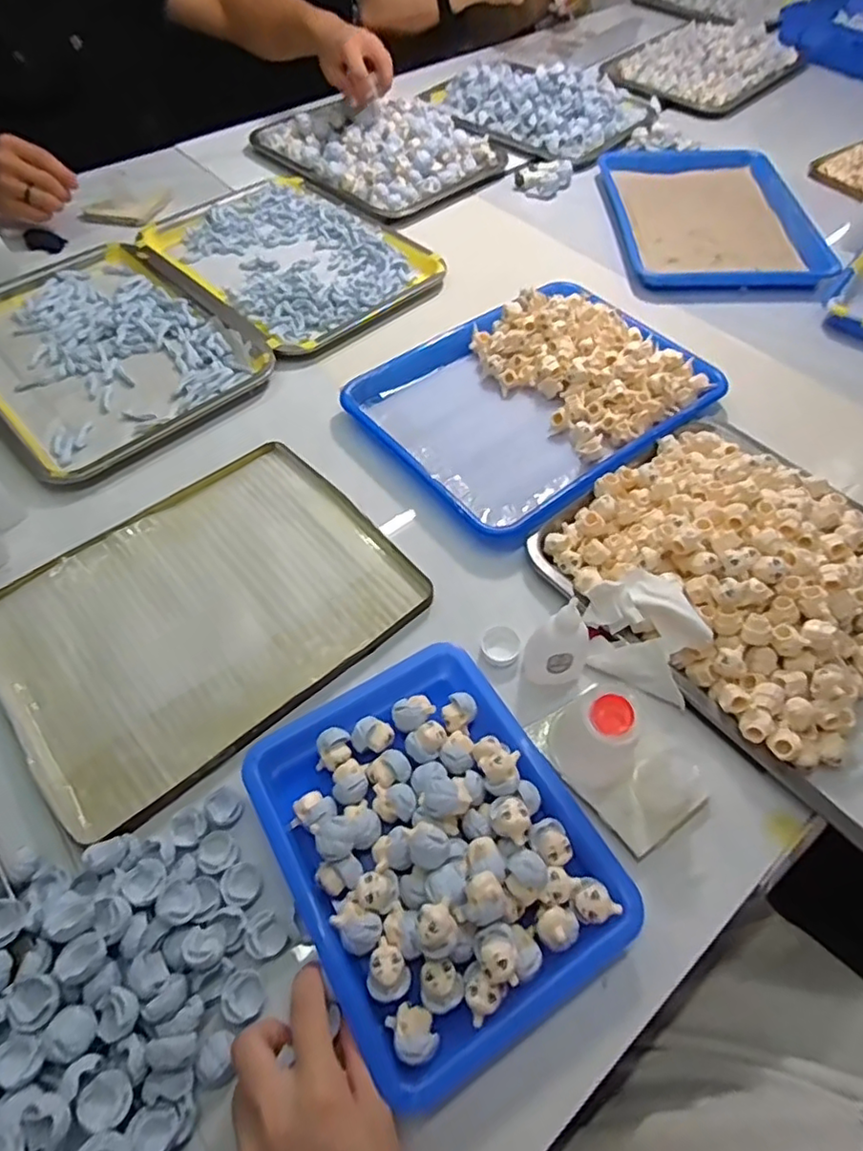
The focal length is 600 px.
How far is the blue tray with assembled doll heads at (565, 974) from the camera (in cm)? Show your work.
Edge pixels: (341, 693), (530, 1034)
Physical span: about 24.0 cm
Span in pixels = sqrt((530 - 341)^2 + (1034 - 693)^2) = 390 px
Depth = focal length * physical span / span in pixels = 600 * 24.0 / 390 = 36.9 cm
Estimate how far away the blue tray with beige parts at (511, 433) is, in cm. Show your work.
Edge pixels: (339, 399), (726, 379)
Physical span: about 39.0 cm
Span in pixels = sqrt((726 - 339)^2 + (399 - 379)^2) = 388 px
Depth = focal length * physical span / span in pixels = 600 * 39.0 / 388 = 60.3 cm
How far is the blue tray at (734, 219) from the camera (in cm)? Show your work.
Edge pixels: (615, 235), (823, 236)
Physical span: about 28.7 cm
Span in pixels = sqrt((823 - 615)^2 + (236 - 235)^2) = 208 px
Depth = focal length * physical span / span in pixels = 600 * 28.7 / 208 = 82.8 cm
